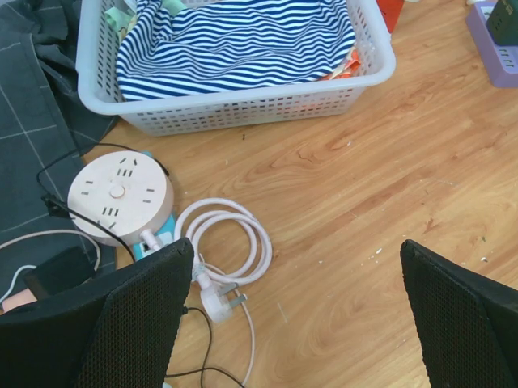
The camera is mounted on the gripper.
- If the gripper must move toward the round pink socket @ 118,196, should it shift left or right in the camera image?
- left
- In the picture, is moving to the round pink socket @ 118,196 from the centre a move away from or towards the right edge?
- away from
